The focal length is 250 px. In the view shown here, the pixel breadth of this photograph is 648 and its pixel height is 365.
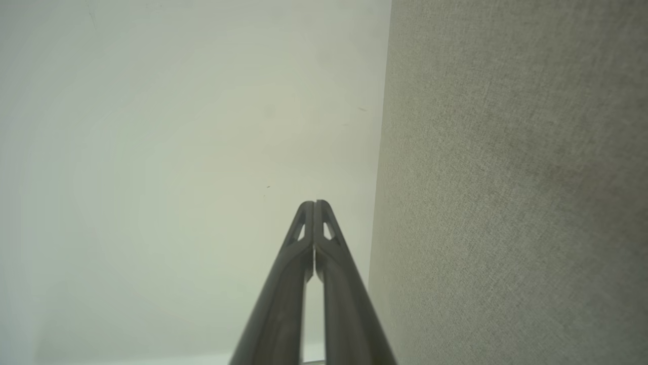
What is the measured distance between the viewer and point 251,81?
403mm

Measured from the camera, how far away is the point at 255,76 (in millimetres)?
402

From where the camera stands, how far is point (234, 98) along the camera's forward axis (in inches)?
16.05
